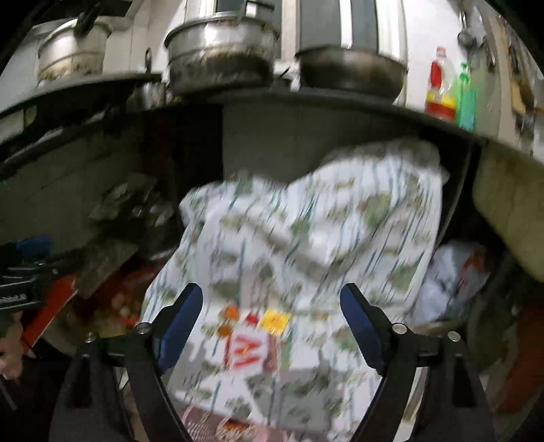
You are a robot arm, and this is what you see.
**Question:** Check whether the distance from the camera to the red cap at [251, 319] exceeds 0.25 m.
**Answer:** yes

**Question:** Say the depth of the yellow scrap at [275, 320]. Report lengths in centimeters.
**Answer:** It's 44.8 cm away.

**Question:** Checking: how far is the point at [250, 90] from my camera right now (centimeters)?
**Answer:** 32.1 cm, roughly.

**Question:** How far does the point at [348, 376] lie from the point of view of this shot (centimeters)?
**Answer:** Close to 32.3 cm.

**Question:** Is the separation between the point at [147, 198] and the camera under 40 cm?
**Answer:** no

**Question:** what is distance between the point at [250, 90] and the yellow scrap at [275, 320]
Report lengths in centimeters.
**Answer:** roughly 48.1 cm

